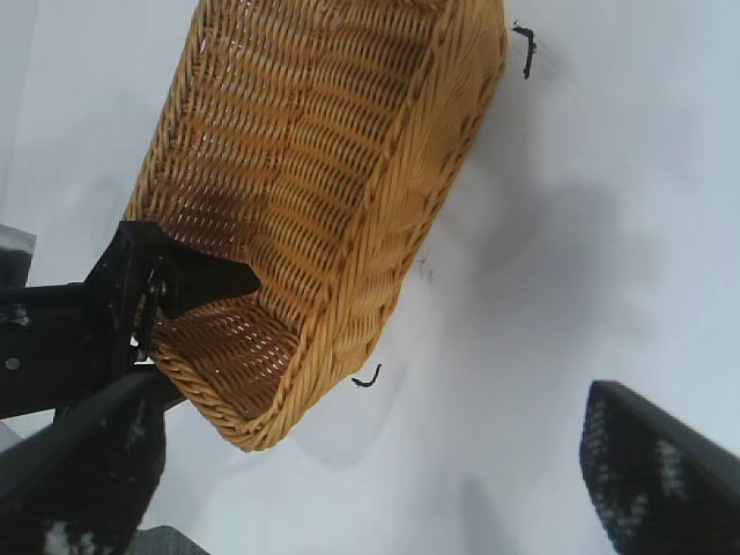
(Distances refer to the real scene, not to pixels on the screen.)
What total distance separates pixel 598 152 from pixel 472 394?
5.42 inches

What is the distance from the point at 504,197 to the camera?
310 mm

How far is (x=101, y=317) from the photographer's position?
0.998 ft

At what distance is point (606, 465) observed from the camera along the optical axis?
0.113 metres

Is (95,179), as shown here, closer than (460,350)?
No

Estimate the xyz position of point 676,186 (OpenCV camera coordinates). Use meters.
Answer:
(0.133, -0.037, 0.264)

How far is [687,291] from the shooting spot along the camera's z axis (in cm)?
25.9

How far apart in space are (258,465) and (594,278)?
0.259 meters

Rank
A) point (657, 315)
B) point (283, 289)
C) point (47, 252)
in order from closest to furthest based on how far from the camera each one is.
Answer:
point (657, 315)
point (283, 289)
point (47, 252)

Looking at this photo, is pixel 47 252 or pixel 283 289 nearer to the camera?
pixel 283 289

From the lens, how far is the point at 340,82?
1.216ft

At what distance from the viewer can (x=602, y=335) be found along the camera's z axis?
0.279 meters

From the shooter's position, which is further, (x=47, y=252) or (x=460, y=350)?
(x=47, y=252)

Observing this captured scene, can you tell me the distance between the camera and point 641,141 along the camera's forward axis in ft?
0.899

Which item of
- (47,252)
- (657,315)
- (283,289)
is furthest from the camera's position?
(47,252)

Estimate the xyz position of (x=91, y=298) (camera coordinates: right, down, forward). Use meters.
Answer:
(-0.144, 0.015, 0.309)

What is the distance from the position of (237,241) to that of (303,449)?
14.5 centimetres

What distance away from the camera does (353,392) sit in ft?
1.198

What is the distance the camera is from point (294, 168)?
39.0 centimetres

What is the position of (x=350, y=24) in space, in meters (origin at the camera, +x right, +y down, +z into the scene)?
(-0.013, -0.148, 0.362)

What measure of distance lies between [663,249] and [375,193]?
0.130 m

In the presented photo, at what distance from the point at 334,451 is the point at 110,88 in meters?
0.361

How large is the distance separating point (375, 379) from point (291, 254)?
97mm
